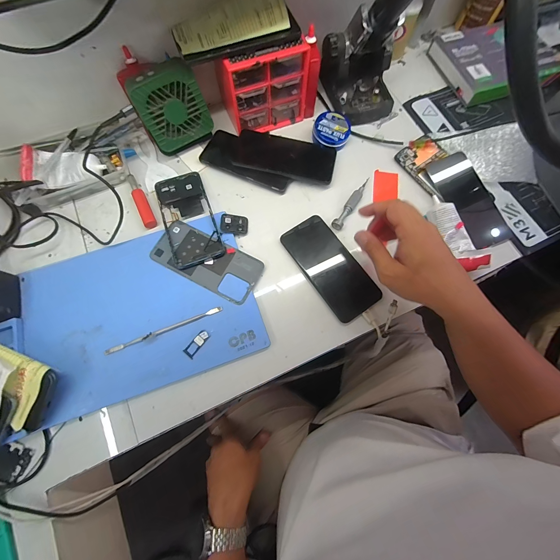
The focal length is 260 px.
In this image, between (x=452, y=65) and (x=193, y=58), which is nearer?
(x=193, y=58)

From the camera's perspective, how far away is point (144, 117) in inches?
15.18

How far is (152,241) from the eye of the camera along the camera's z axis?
403 mm

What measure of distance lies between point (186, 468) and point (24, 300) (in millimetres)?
479

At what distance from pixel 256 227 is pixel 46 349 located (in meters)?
0.33

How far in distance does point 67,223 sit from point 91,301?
0.14m

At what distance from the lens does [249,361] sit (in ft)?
1.20

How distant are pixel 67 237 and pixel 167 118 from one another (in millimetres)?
238

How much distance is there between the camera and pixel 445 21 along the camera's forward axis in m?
0.56

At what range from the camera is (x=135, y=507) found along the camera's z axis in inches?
19.31

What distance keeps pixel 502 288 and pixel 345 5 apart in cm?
78.6

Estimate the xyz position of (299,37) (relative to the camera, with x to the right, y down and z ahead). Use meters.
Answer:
(0.027, -0.341, 0.371)

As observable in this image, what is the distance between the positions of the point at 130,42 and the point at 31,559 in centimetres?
65.2

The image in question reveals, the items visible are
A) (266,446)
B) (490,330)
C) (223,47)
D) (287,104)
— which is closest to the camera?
(490,330)

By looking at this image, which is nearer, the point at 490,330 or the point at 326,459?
the point at 490,330

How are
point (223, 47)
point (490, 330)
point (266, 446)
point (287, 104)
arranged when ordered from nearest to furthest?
point (490, 330) < point (223, 47) < point (287, 104) < point (266, 446)

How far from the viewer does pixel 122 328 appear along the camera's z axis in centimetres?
36.5

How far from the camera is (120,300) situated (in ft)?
1.24

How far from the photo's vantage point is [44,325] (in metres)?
0.36

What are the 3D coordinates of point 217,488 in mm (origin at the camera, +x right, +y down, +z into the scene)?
(-92, 307, 390)

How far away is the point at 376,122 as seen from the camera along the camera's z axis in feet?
1.57

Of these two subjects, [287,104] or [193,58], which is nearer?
[193,58]

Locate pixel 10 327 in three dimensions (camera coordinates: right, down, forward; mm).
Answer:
(-356, 62, 349)
